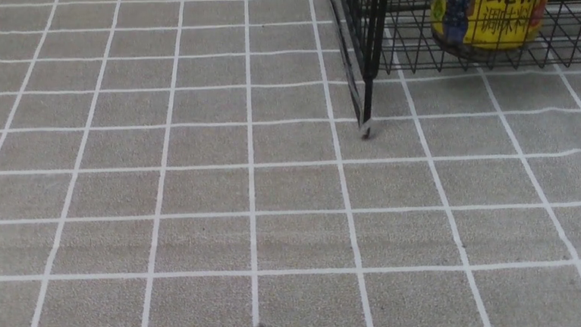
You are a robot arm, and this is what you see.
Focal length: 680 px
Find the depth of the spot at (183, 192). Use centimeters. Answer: 35.6 cm
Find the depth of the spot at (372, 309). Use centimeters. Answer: 29.7 cm
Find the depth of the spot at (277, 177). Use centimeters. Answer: 36.6 cm
